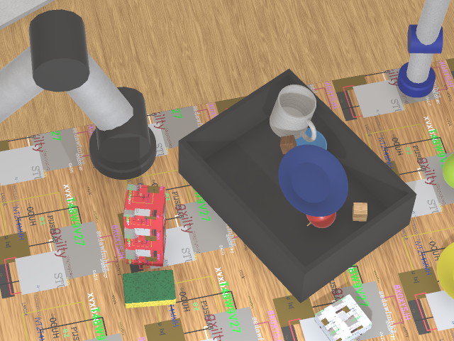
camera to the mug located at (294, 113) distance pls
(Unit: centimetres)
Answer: 332
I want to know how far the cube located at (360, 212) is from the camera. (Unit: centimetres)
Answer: 327
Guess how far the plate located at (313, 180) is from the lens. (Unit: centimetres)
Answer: 322
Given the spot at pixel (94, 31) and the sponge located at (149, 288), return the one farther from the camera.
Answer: spot at pixel (94, 31)
